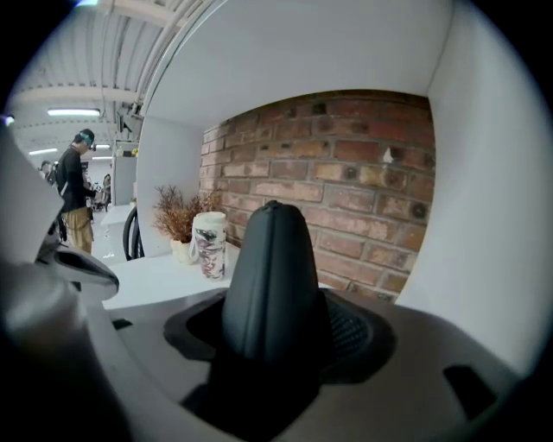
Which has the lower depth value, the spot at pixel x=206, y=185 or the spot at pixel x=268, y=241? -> the spot at pixel x=268, y=241
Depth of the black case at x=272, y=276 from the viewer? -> 9.1 centimeters
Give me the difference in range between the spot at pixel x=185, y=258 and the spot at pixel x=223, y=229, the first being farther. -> 5.9 centimeters
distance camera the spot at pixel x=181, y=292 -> 26.7 centimeters
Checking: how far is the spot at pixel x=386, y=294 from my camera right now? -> 25.3 centimeters
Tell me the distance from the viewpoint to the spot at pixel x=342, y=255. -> 30.7 centimeters
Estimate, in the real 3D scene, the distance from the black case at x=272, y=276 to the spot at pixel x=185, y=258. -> 42.2 centimeters
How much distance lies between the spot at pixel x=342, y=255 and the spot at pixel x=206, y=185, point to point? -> 63.3 centimeters
